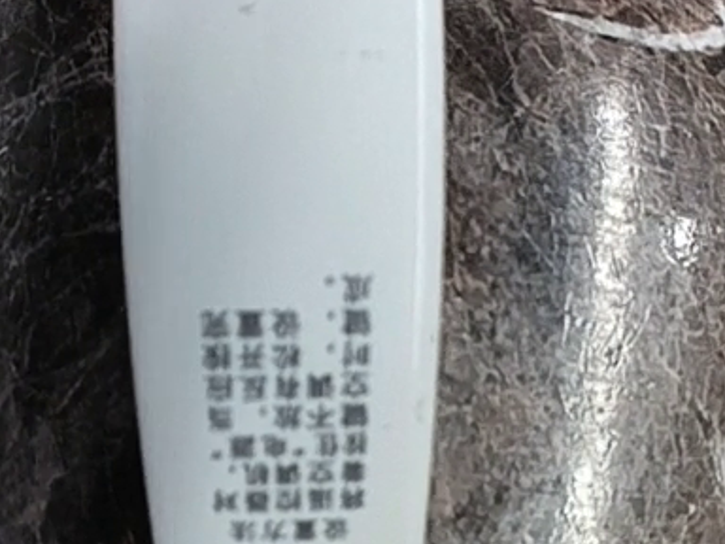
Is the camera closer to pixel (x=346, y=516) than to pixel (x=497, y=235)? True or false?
true
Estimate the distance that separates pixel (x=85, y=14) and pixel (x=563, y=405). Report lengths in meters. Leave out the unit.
0.114
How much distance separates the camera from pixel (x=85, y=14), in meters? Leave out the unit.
0.111
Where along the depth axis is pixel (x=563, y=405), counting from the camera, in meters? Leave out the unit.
0.107
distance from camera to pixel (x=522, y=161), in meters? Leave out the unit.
0.113
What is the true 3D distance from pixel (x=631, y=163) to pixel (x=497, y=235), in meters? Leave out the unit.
0.031
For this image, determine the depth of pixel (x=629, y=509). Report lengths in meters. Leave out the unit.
0.105
